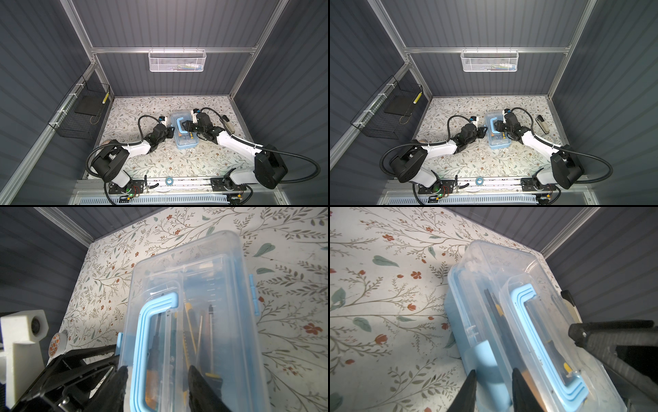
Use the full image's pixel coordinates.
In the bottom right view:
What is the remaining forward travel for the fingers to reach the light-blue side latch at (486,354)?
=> 7 mm
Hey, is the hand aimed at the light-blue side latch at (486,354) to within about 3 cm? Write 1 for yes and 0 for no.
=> 1
